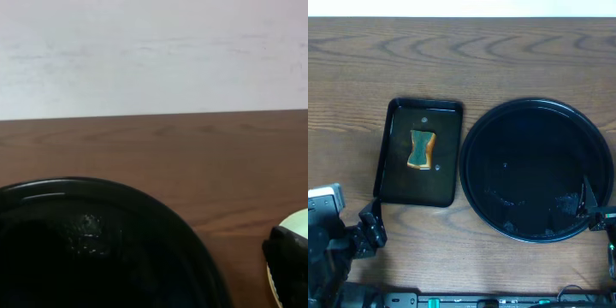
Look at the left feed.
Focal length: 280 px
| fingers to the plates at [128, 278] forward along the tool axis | 133 millimeters. |
